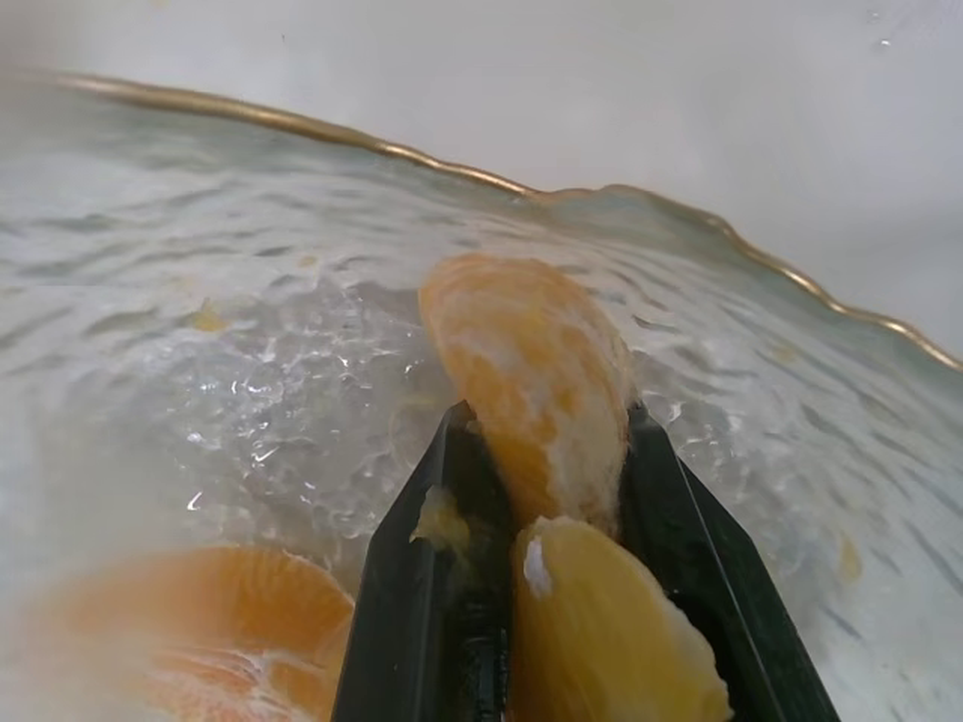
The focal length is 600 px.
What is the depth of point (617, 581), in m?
0.06
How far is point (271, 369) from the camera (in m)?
0.11
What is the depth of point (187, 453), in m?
0.11
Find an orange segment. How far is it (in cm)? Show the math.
Position in the image: (533, 354)
Opposite edges: (486, 256), (615, 519)
Size in pixels = √((615 - 486)² + (519 - 256)²) = 293 px
True size ≈ 4.0 cm
Distance from the camera = focal length · true size / size in pixels = 600 · 4.0 / 293 = 8.2 cm
